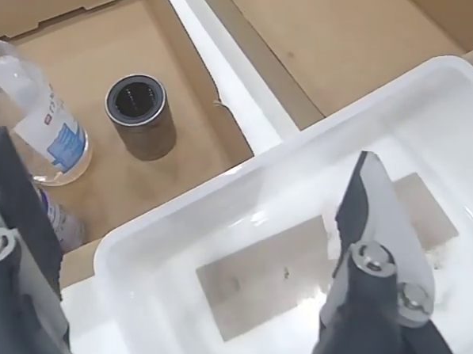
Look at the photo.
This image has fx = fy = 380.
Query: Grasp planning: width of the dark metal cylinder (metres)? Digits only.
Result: 0.045
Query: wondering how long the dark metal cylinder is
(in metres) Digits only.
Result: 0.079
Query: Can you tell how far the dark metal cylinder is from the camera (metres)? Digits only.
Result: 0.327
